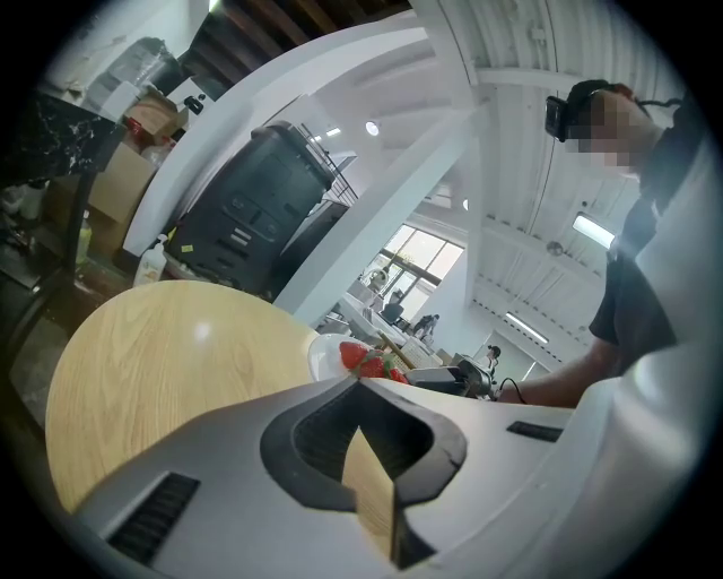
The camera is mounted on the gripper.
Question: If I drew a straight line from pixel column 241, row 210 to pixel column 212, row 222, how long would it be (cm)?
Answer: I get 14.5 cm.

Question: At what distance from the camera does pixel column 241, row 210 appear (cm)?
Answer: 67.5 cm.

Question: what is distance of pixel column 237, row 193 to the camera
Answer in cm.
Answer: I'd say 62.8 cm.

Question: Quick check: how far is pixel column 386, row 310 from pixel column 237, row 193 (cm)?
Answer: ~286.6 cm

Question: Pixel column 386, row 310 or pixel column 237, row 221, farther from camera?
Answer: Pixel column 386, row 310 is the farther one.

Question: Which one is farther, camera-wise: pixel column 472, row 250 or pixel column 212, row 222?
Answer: It would be pixel column 472, row 250.

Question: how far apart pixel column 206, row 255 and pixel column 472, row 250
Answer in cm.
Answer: Looks like 322.1 cm.

